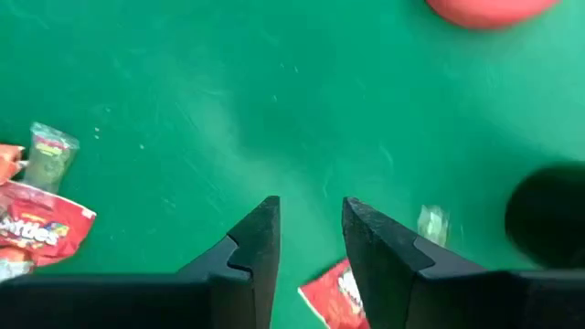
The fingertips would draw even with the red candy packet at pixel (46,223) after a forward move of 14.0 cm.
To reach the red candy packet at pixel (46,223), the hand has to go left.
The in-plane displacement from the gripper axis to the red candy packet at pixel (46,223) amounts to 23.8 cm to the left and 9.3 cm down.
